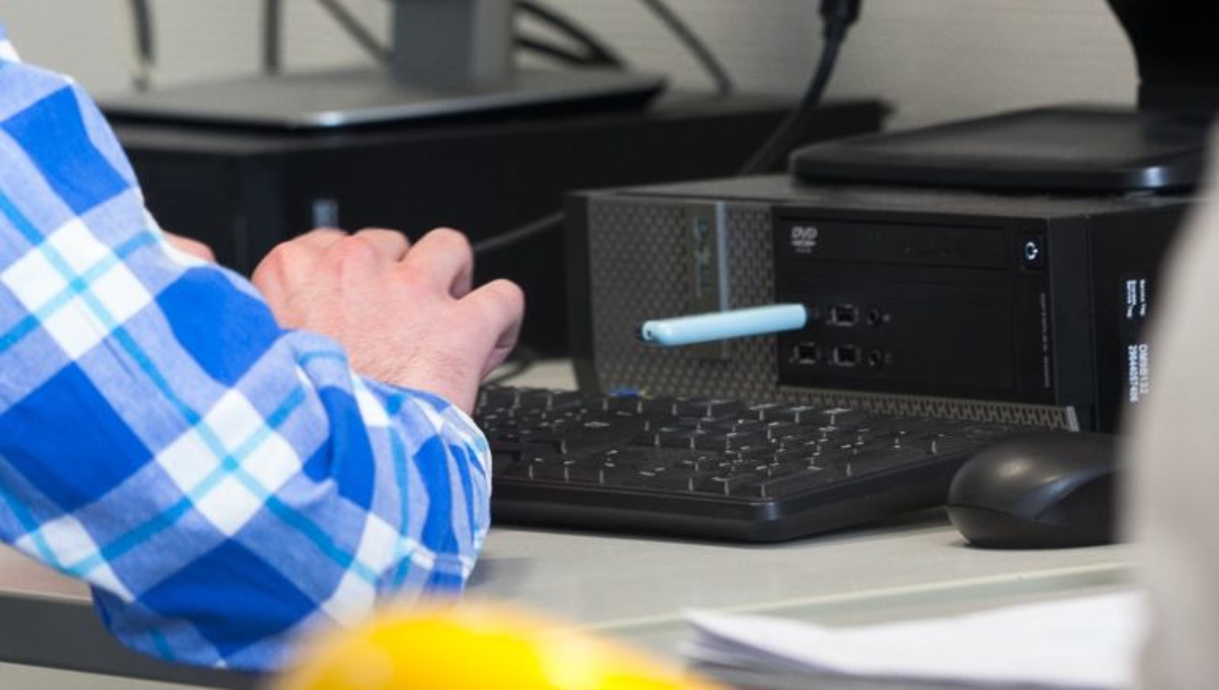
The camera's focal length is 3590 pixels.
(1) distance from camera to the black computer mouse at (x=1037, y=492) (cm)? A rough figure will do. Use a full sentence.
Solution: From where the picture was taken, the black computer mouse at (x=1037, y=492) is about 181 centimeters away.
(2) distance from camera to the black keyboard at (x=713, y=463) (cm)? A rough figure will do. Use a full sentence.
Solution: From where the picture was taken, the black keyboard at (x=713, y=463) is about 192 centimeters away.
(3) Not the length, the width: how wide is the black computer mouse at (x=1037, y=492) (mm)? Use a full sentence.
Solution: From the image, the width of the black computer mouse at (x=1037, y=492) is estimated at 58 millimeters.
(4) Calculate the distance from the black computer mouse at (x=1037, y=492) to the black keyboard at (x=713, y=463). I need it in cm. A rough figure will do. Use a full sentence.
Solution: The black computer mouse at (x=1037, y=492) and the black keyboard at (x=713, y=463) are 19 centimeters apart.
